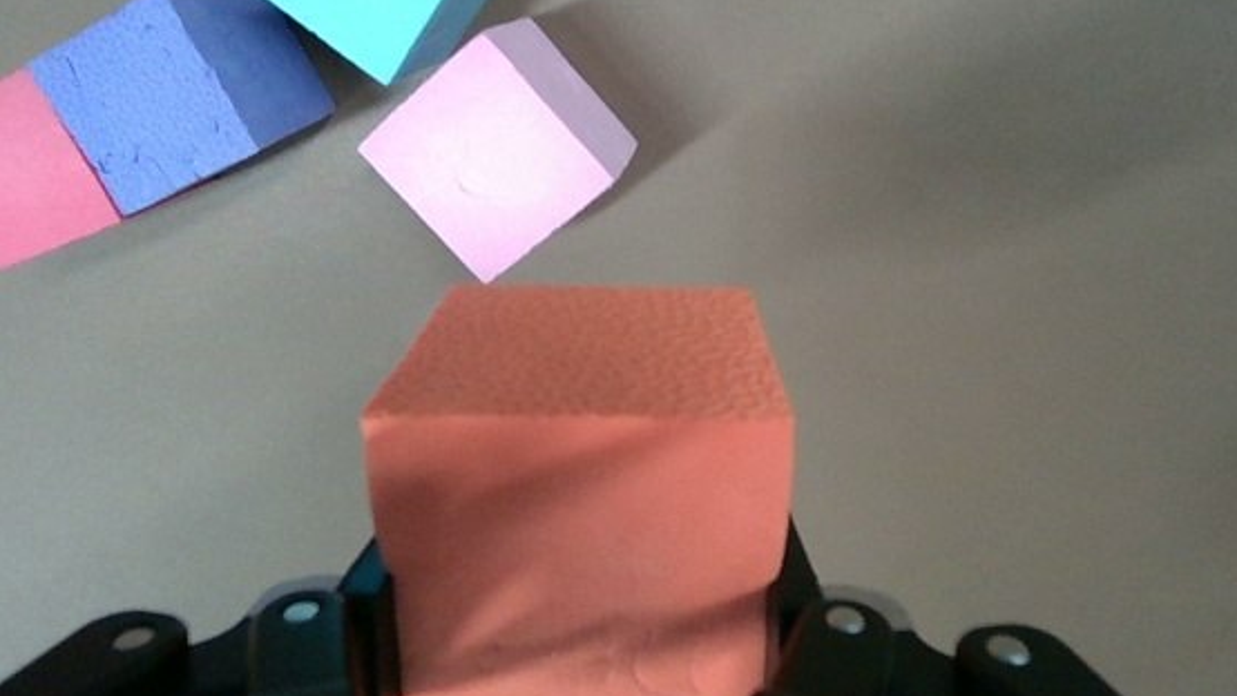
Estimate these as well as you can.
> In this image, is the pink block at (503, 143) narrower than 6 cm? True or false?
false
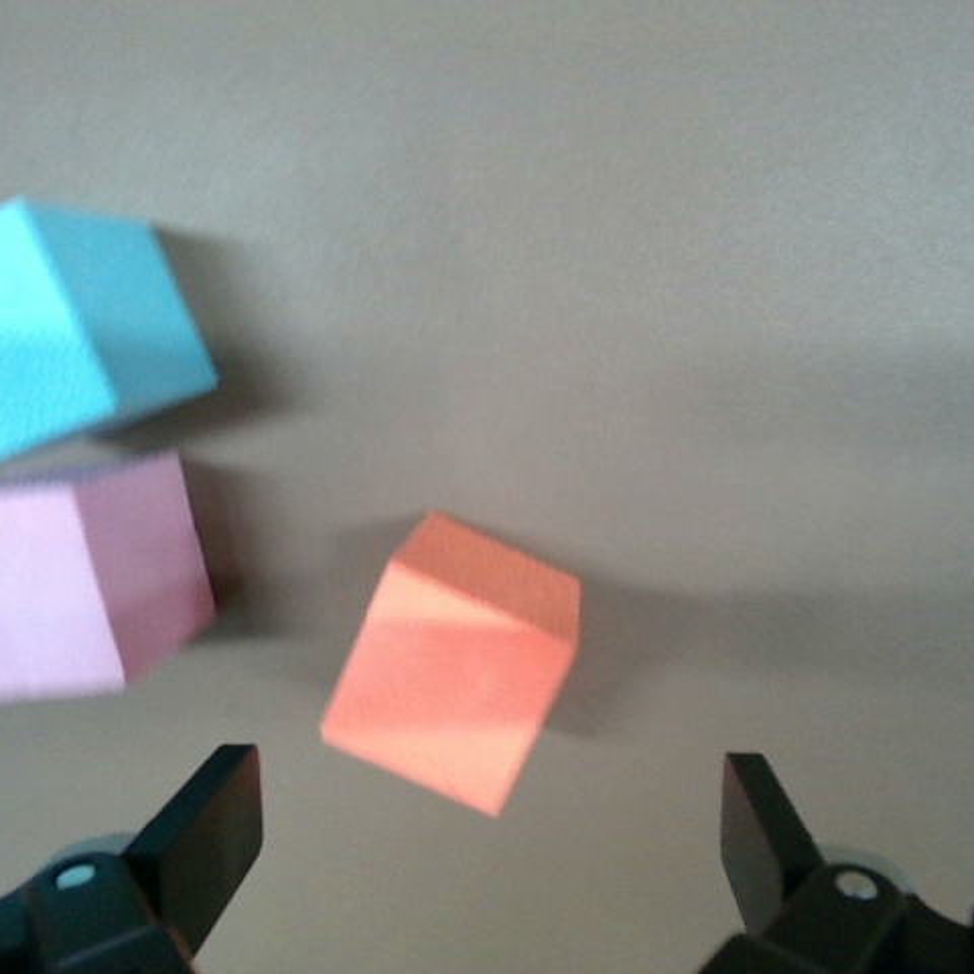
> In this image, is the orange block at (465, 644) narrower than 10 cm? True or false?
true
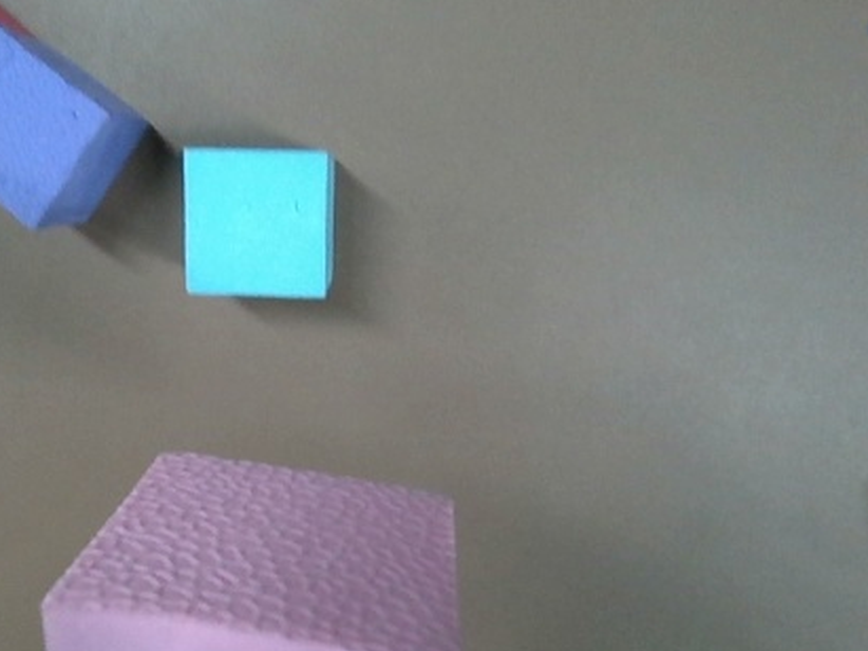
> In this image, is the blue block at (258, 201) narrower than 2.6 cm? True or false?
false
